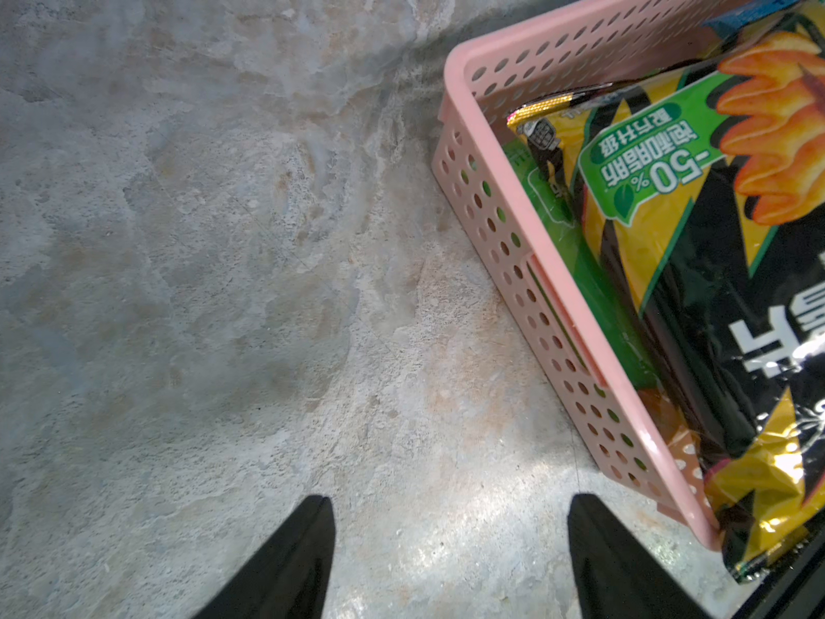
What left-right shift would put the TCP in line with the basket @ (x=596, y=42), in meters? Right 0.090 meters.
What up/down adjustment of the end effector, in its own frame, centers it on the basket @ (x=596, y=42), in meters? Up 0.132 meters.
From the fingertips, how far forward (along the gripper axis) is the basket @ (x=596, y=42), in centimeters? Around 20.0 centimeters.
